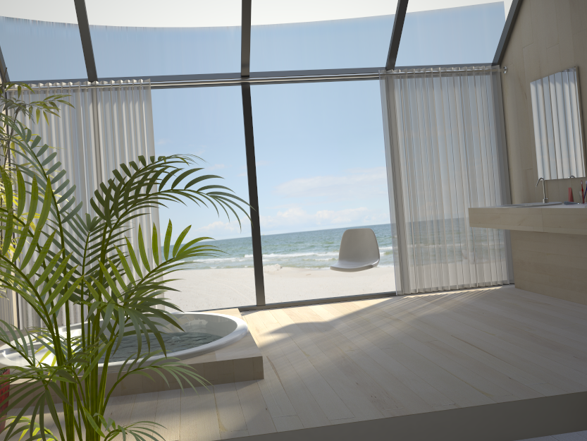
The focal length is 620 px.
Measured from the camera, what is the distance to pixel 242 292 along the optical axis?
1595 cm

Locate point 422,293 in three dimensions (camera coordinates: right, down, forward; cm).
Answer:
(121, 68, 592)

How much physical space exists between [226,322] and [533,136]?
3.19m

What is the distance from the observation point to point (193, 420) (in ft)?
9.48

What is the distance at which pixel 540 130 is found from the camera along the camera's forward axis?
5401mm

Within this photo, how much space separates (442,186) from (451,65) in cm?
118

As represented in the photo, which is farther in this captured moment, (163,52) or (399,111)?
(163,52)

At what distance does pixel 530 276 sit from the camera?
5591 millimetres

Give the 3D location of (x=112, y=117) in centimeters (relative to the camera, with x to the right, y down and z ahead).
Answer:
(-157, -89, 532)

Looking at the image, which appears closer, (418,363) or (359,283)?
(418,363)

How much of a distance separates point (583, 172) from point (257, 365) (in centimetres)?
307

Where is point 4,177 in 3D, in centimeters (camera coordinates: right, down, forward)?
(-76, -11, 163)

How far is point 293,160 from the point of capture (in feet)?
52.5

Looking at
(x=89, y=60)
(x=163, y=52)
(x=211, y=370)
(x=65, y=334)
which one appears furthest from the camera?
(x=163, y=52)

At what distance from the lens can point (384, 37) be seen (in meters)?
15.8

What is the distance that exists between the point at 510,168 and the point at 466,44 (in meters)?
10.6

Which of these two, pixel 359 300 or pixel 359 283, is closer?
pixel 359 300

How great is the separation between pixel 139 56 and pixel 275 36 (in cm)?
348

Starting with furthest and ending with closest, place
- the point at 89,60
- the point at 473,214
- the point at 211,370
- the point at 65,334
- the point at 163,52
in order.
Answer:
the point at 163,52 > the point at 473,214 > the point at 89,60 > the point at 65,334 > the point at 211,370

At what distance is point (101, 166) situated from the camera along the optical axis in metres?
5.28

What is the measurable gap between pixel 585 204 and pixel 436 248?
1.48 metres

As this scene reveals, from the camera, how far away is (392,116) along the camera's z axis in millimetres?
5753

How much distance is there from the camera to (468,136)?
588cm
